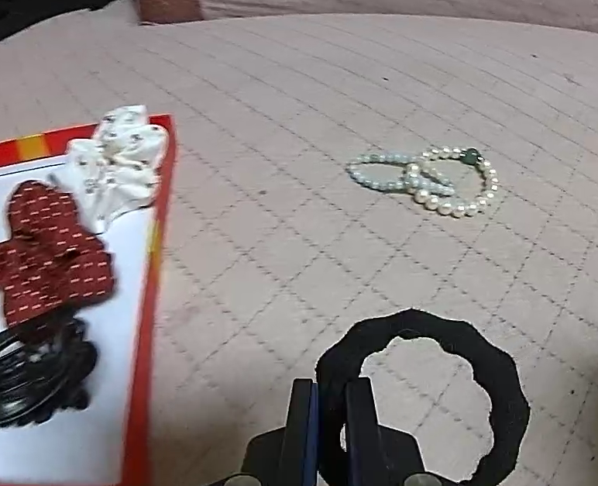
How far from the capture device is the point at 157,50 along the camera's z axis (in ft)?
1.60

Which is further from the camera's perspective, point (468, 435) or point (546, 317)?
point (546, 317)

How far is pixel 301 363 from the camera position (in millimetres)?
236

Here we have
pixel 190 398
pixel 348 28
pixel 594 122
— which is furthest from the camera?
pixel 348 28

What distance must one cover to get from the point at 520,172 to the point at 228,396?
0.862ft

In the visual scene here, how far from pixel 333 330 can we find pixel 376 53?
12.51 inches

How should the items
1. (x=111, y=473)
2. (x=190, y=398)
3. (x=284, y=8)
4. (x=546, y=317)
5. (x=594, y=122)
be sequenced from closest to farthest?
(x=111, y=473), (x=190, y=398), (x=546, y=317), (x=594, y=122), (x=284, y=8)

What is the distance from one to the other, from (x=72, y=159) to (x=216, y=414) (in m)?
0.18

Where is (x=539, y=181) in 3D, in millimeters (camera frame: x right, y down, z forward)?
(179, -48, 323)

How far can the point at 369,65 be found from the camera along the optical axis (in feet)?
1.42

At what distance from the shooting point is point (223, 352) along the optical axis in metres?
0.24

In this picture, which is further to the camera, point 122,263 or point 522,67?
point 522,67

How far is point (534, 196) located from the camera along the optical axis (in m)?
0.31

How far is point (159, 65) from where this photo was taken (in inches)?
18.13

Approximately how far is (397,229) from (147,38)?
1.350 ft

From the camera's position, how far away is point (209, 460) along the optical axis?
0.660 feet

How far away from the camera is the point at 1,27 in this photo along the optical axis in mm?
543

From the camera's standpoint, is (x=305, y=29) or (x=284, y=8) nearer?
(x=305, y=29)

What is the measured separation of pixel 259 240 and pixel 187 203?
0.06 m

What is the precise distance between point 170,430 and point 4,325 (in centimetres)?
12.7

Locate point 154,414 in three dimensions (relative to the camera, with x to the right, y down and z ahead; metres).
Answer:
(-0.073, 0.083, 0.218)

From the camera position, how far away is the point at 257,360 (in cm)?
23.8

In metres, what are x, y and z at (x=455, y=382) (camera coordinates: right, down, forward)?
(0.079, 0.070, 0.224)
